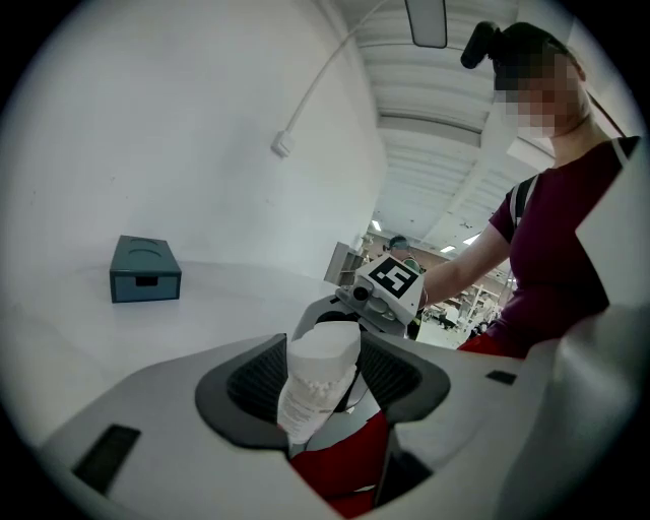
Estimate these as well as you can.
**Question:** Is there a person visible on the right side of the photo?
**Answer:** Yes, a person is standing on the right.

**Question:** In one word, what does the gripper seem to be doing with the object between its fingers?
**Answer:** Grasping

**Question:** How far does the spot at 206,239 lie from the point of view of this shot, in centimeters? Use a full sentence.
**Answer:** The spot at 206,239 lies at roughly 48.7 cm from the camera.

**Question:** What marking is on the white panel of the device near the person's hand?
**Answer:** A black-and-white square marker

